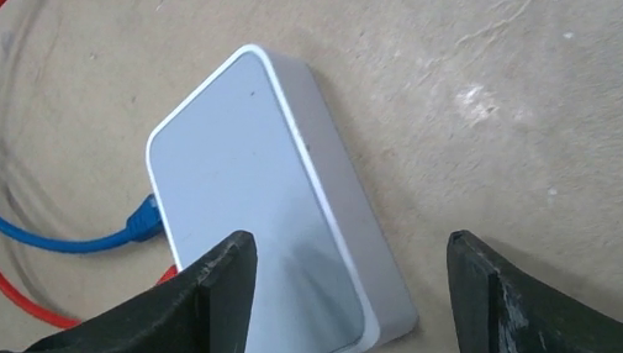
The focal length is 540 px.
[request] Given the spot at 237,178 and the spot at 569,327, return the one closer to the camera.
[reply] the spot at 569,327
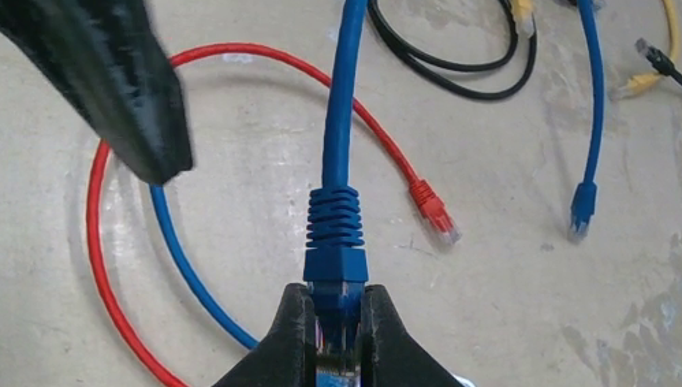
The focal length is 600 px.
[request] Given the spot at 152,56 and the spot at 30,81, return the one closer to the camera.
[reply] the spot at 152,56
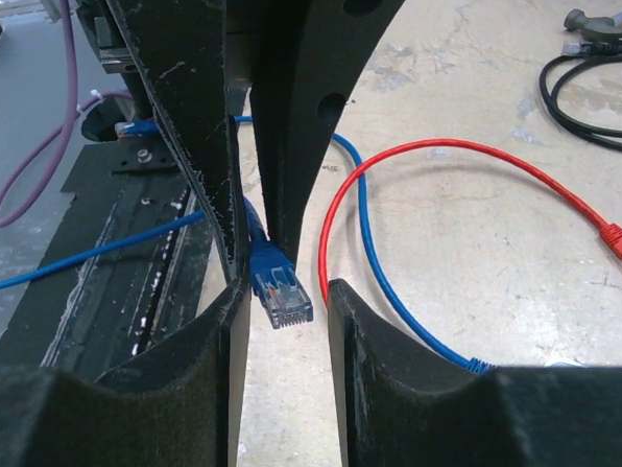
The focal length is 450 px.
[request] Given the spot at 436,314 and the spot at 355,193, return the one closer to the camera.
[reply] the spot at 436,314
